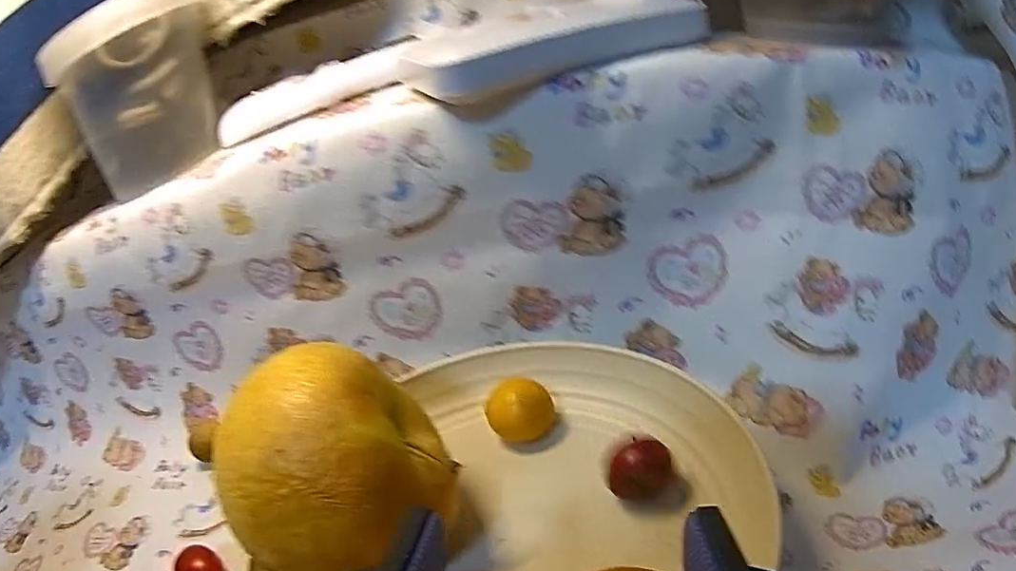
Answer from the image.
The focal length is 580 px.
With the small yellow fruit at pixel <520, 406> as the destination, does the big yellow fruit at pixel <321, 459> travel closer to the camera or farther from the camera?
farther
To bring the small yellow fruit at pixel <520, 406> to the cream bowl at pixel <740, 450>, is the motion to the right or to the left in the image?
right
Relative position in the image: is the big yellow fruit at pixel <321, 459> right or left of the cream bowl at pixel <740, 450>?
left
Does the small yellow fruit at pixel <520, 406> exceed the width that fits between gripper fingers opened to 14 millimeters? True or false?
true
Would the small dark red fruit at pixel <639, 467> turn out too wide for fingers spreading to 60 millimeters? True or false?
false
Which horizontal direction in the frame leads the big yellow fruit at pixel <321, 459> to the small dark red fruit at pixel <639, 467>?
right
